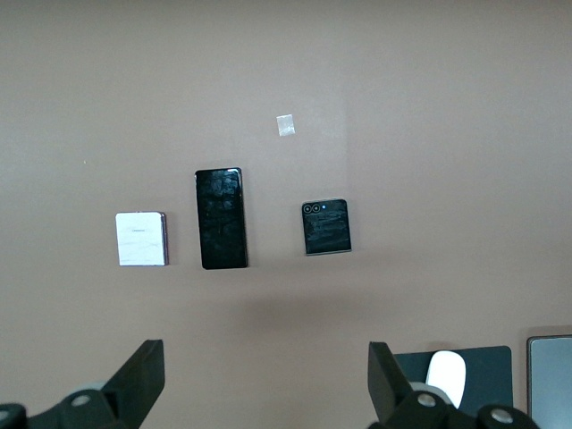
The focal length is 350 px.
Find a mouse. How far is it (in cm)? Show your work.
Location: (446, 374)
Opposite edges: (428, 373), (464, 381)
Size in the image = sqrt((464 - 428)^2 + (381 - 373)^2) = 37 px
Physical size ≈ 5.9 cm
Distance = focal length * physical size / size in the image = 350 * 5.9 / 37 = 55.8 cm
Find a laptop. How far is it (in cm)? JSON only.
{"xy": [550, 380], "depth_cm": 54.9}
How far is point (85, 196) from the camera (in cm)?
55.1
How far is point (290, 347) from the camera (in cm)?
56.4
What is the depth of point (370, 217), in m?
0.541
